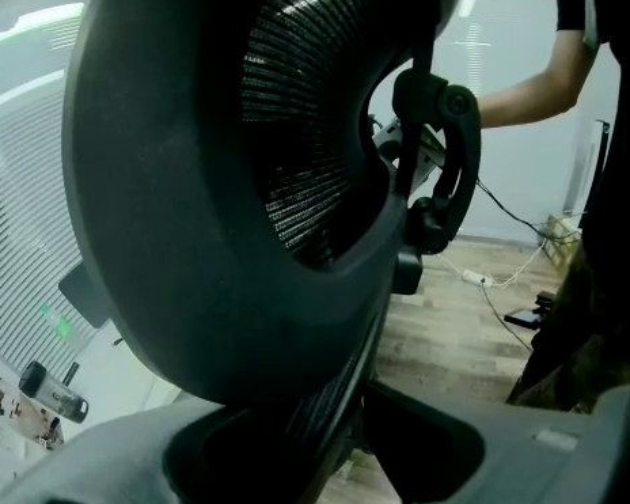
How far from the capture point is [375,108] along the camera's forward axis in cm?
144.6

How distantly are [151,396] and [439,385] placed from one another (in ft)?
3.79

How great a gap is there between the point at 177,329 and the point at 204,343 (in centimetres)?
1.0

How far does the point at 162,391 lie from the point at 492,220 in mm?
2358

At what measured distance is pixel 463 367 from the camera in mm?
817

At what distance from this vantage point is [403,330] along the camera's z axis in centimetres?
111.4

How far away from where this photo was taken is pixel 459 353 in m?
0.89

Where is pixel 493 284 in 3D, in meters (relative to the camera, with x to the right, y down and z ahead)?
(1.311, 0.199, 1.196)

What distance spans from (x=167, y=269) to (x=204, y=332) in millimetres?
24

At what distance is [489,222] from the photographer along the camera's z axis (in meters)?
1.54

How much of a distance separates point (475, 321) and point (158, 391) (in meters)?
1.52

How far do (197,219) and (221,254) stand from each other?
0.01m

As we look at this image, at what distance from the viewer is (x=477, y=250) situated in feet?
5.00

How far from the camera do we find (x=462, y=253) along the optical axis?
60.84 inches

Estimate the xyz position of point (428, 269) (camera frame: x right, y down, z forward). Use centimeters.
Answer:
(90.4, 12.3, 150.1)

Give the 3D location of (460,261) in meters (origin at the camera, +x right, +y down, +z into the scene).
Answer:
(1.206, 0.048, 1.478)

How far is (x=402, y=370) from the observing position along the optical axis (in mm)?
914

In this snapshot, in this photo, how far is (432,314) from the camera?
1.15 meters
